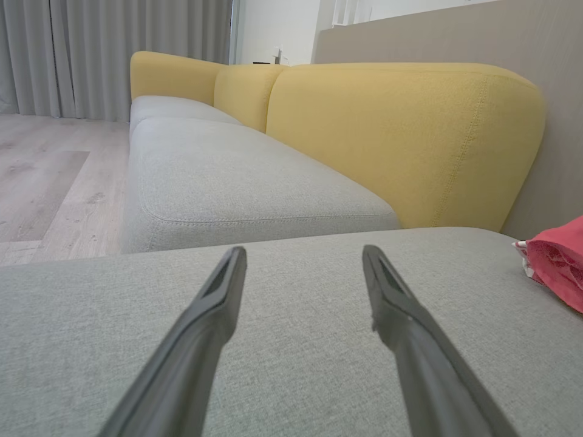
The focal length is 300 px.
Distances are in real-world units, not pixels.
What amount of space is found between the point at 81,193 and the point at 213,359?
152.3cm

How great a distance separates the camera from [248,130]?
1290 mm

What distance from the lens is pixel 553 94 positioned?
2.249 ft

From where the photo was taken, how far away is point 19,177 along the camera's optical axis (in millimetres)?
1371

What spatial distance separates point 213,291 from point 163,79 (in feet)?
8.91

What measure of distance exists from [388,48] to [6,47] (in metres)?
3.21

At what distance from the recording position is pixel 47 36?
8.503 ft

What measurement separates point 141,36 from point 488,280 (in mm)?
3534

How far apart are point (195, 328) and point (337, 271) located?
237 millimetres

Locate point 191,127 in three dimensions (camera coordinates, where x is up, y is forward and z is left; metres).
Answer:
(0.328, 1.087, 0.358)

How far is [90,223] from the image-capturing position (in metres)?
1.07

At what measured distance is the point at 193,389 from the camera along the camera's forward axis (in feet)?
0.20

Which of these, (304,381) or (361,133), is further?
(361,133)

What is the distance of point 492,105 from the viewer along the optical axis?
23.23 inches

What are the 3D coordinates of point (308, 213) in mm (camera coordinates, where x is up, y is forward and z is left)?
(10, 563, -32)

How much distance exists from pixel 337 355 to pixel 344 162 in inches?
31.82

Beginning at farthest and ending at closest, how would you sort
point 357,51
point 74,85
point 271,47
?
point 74,85 > point 271,47 > point 357,51

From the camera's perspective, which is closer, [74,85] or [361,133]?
[361,133]

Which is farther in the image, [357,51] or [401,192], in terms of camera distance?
[357,51]

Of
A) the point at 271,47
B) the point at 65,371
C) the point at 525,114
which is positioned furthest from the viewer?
the point at 271,47

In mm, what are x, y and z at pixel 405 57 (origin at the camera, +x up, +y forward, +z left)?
(612, 1121, -431)

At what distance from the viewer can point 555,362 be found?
211mm

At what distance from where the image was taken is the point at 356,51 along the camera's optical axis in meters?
1.38
